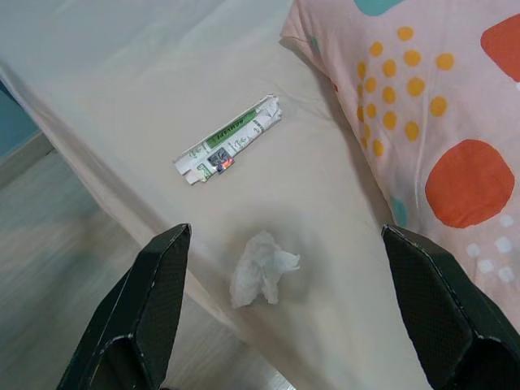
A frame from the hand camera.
### How long is the wrapper located at (228, 139) from one end to the other, in cm?
14.5 centimetres

### checking depth order, the wrapper located at (228, 139) or the crumpled tissue located at (262, 277) nearer the camera?
the crumpled tissue

